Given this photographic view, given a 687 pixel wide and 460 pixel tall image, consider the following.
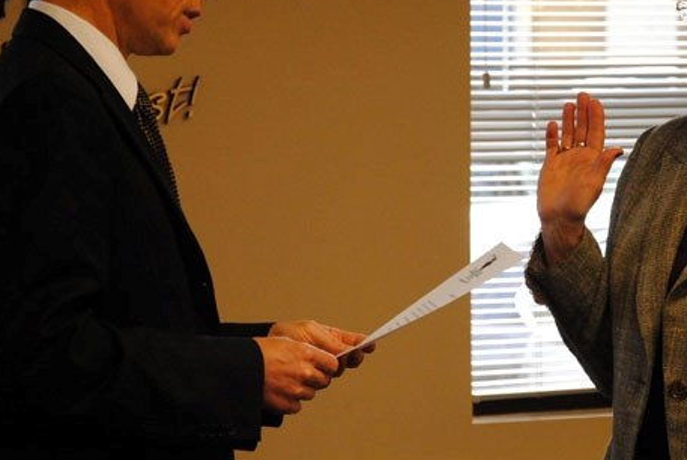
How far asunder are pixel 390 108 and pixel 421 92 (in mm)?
98

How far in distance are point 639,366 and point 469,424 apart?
180 cm

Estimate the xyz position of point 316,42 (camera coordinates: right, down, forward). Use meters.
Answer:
(-0.07, -0.49, 3.67)

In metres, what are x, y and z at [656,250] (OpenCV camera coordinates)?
(0.48, 0.03, 2.11)

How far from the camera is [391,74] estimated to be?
146 inches

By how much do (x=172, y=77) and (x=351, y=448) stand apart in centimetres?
110

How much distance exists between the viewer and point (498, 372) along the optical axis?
3989 millimetres

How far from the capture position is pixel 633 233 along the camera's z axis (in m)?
2.19

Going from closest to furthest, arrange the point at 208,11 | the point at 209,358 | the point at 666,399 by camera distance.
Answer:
1. the point at 209,358
2. the point at 666,399
3. the point at 208,11

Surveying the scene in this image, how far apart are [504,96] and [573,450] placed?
1019 millimetres

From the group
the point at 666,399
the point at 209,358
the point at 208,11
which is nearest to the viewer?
the point at 209,358

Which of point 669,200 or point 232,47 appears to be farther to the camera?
point 232,47

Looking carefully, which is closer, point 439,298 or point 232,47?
point 439,298

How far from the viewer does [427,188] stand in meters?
3.75

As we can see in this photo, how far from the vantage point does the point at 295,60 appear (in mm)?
3654

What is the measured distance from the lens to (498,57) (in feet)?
12.9

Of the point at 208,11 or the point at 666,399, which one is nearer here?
the point at 666,399

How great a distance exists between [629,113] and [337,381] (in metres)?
1.17

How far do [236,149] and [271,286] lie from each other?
1.21 ft

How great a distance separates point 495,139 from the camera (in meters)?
3.95

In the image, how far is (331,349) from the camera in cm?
191

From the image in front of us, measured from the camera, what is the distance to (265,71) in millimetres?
3639

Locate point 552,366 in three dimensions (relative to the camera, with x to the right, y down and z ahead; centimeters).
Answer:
(60, 39, 401)
